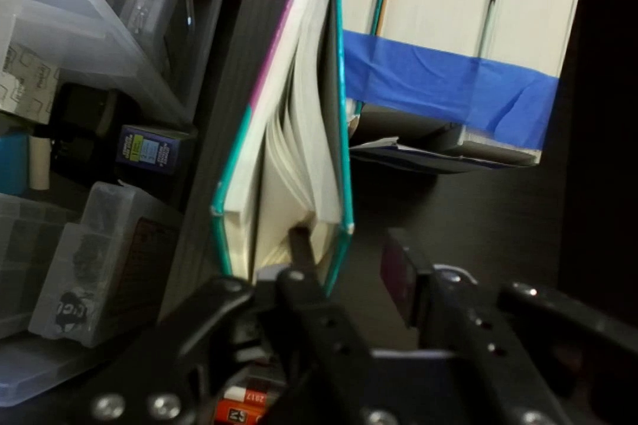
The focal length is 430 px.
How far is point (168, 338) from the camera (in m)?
0.098
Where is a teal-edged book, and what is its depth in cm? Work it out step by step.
Pixel: (283, 190)
Edge pixels: (231, 151), (347, 144)
Size in the image = √((347 - 231)² + (151 - 144)²) = 116 px
True size ≈ 4.4 cm
Depth = focal length · true size / size in the image = 430 · 4.4 / 116 = 16.3 cm
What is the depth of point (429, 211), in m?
0.535
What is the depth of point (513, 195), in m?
0.543
